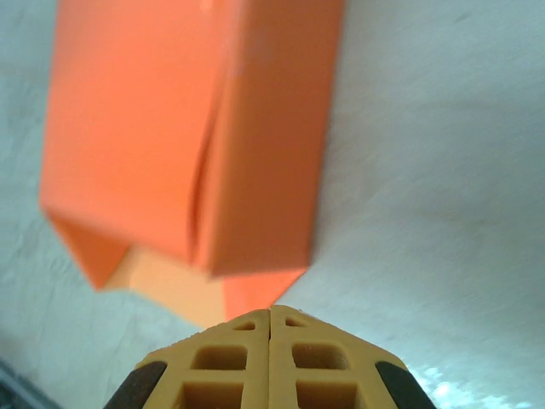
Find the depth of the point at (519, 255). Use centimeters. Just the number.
11.9
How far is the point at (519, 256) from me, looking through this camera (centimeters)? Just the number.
11.9
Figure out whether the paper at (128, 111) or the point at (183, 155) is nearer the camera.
point at (183, 155)
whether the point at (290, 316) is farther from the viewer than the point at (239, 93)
No
